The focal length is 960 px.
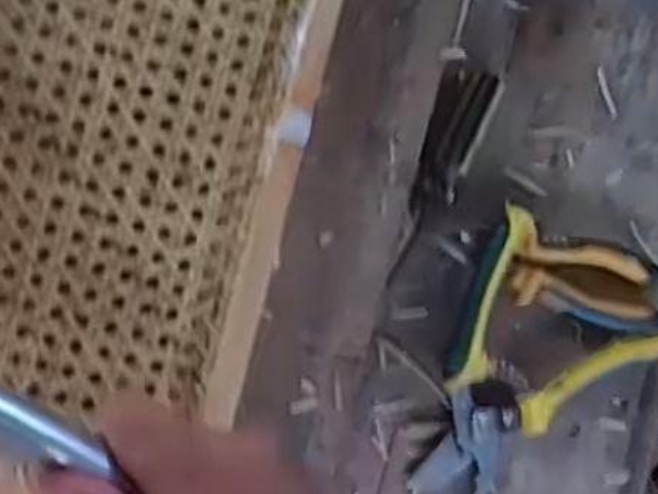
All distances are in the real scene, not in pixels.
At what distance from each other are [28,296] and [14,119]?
88 mm

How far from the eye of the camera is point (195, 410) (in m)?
0.497

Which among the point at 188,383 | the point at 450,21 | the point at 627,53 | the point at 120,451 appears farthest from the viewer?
the point at 627,53

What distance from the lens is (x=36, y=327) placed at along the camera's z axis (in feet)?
1.538

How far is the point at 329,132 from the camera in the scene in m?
0.530

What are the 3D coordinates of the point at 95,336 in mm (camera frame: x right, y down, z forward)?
(-119, 45, 479)

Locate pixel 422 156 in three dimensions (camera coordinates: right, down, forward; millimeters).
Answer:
(56, -56, 601)

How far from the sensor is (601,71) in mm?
659

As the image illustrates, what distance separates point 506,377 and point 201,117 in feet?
0.911

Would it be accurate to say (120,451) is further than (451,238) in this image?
No

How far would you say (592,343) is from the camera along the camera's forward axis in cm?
67.2

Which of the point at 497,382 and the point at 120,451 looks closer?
the point at 120,451

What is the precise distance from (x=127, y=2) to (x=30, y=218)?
120mm

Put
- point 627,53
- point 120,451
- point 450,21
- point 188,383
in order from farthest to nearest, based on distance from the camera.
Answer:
point 627,53 > point 450,21 > point 188,383 > point 120,451

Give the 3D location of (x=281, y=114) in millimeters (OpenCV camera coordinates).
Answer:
(-26, -69, 500)

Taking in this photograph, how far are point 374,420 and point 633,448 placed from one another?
0.598 feet

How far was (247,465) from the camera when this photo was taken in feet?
1.122

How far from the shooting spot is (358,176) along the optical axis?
1.776ft

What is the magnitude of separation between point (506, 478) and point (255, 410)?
203 mm

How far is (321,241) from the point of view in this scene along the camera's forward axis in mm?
531

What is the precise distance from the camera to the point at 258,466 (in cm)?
34.5

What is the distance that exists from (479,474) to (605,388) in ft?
0.336

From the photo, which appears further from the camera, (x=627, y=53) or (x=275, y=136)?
(x=627, y=53)
